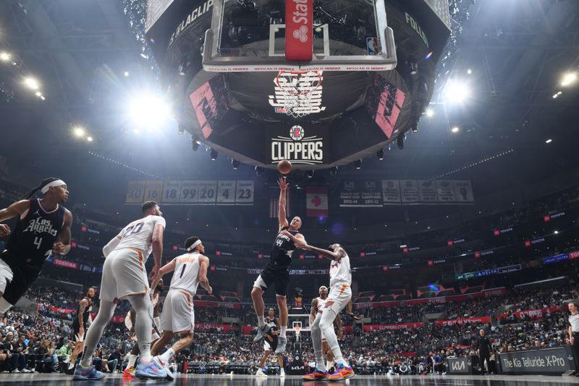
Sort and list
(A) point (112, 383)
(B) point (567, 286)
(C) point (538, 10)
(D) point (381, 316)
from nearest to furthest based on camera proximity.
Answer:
(A) point (112, 383), (C) point (538, 10), (B) point (567, 286), (D) point (381, 316)

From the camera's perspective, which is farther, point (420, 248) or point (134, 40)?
point (420, 248)

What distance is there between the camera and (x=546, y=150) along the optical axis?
92.8 ft

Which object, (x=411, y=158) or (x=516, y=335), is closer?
(x=516, y=335)

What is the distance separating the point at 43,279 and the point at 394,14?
3156 cm

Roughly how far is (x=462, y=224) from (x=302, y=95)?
3332 cm

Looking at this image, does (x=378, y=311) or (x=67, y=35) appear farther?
(x=378, y=311)

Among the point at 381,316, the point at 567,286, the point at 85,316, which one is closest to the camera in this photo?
the point at 85,316

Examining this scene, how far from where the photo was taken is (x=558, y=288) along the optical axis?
27.4 m

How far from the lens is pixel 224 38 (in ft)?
24.1

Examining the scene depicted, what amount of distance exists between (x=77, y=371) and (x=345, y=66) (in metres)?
5.43

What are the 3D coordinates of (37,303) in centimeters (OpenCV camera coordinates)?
(-1661, 725, 2398)

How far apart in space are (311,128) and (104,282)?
6.90 meters

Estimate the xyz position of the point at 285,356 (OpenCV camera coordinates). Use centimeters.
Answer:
(-24, 993, 2211)

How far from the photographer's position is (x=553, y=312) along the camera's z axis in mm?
23906

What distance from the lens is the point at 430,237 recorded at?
1513 inches

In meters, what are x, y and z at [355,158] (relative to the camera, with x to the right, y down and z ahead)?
(1.80, -0.93, 9.91)

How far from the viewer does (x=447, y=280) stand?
37.4 metres

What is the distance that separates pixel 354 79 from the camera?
349 inches

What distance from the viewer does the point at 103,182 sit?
1330 inches

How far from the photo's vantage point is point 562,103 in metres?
21.0

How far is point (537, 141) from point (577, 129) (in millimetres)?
2460

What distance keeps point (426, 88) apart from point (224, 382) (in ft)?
24.3
